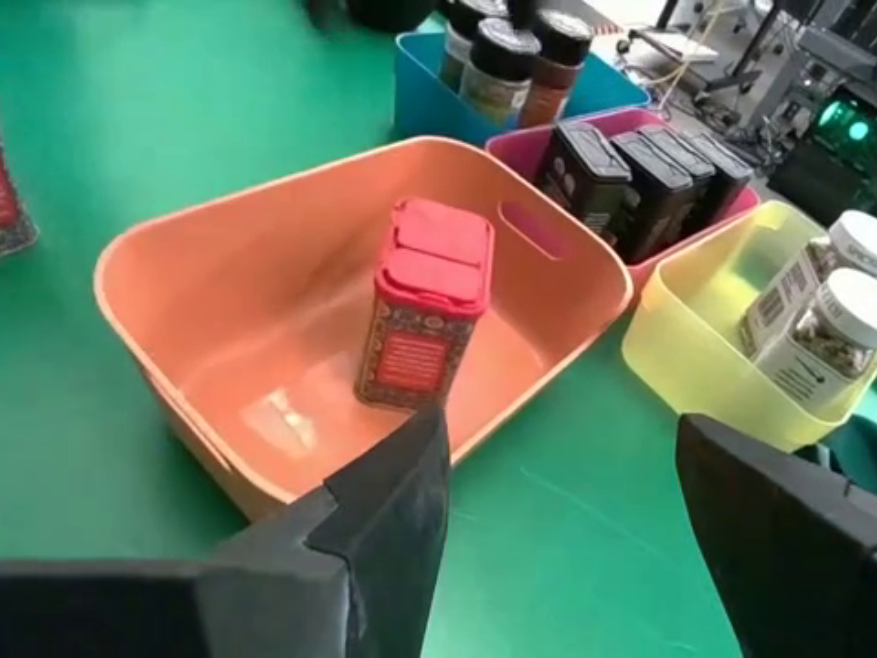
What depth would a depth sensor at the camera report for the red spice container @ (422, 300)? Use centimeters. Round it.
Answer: About 24 centimeters.
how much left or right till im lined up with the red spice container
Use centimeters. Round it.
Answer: 5 centimeters to the left.
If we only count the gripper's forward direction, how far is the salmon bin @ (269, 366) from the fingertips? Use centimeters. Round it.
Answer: About 17 centimeters.
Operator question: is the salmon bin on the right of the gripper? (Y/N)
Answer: N.
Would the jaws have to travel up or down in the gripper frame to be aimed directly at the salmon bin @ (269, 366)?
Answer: Down.
